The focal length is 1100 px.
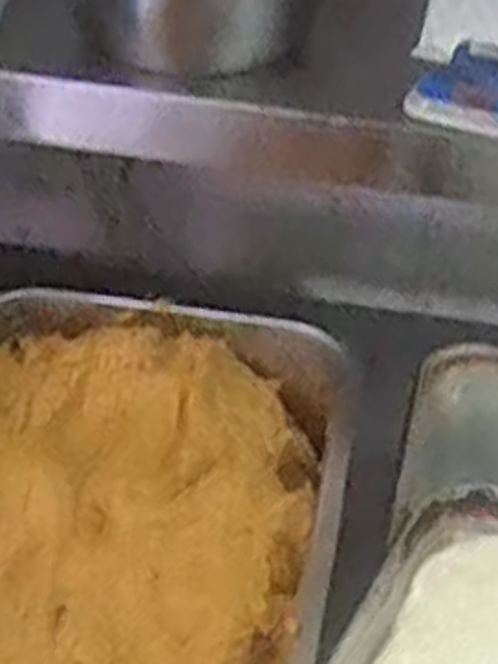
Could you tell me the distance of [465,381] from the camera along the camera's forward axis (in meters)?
0.68

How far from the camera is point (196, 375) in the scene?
684 mm

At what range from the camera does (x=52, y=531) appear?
23.70 inches

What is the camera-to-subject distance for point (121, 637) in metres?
0.56

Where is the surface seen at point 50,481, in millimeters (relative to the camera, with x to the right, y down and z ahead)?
(-110, 83, 609)

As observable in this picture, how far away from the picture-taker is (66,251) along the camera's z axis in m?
1.02

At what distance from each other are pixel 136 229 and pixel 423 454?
464mm

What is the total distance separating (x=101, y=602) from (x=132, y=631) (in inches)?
1.02

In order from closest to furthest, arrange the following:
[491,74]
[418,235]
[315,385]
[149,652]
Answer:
[149,652]
[491,74]
[315,385]
[418,235]

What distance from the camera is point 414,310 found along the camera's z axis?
3.423 ft

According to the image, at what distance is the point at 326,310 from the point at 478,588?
562mm

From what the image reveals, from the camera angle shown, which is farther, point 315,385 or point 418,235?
point 418,235

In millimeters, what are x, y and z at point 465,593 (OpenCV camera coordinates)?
(103, 124, 512)

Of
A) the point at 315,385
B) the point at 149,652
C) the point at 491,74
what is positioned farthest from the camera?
the point at 315,385

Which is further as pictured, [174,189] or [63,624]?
[174,189]

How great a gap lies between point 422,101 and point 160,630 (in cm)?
32.9

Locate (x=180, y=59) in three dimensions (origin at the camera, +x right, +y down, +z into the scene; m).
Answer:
(-0.042, -0.169, 0.707)

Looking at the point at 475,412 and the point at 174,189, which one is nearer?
the point at 475,412

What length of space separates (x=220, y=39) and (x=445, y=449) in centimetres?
28.7

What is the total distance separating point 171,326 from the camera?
0.72m

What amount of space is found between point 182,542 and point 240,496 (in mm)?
43

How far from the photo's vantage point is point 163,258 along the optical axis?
1075mm

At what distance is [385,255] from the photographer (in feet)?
3.36
